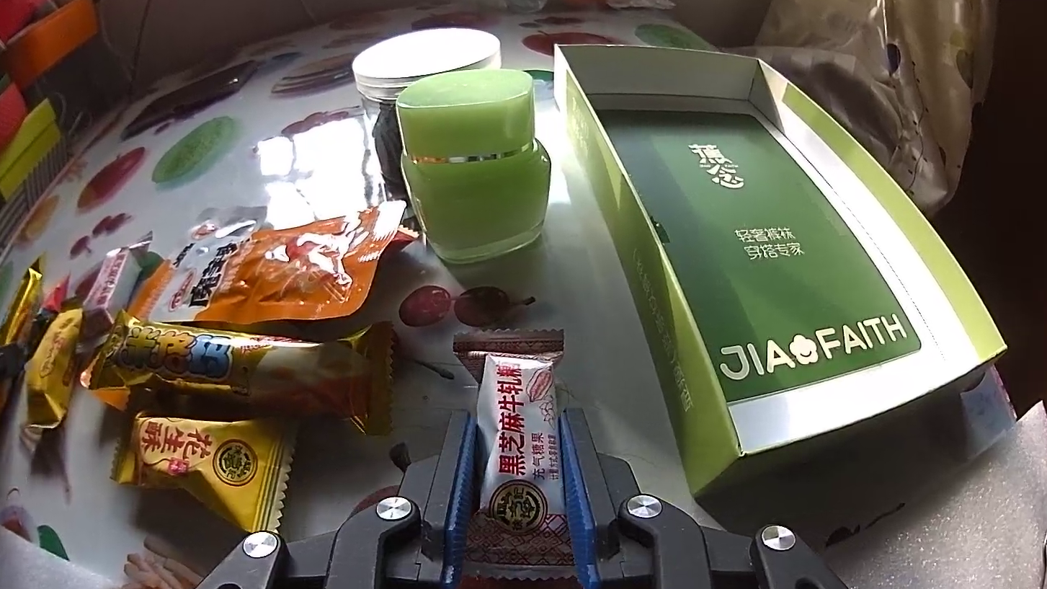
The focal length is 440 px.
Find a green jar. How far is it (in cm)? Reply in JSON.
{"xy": [475, 171], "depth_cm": 14.0}
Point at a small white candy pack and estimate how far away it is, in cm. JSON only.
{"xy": [518, 430], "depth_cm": 11.1}
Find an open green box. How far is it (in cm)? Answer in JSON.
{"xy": [767, 250], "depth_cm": 16.9}
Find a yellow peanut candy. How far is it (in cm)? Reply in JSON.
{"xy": [204, 459], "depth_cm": 10.5}
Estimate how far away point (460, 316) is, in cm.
15.8
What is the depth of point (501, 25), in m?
0.384
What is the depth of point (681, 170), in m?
0.205
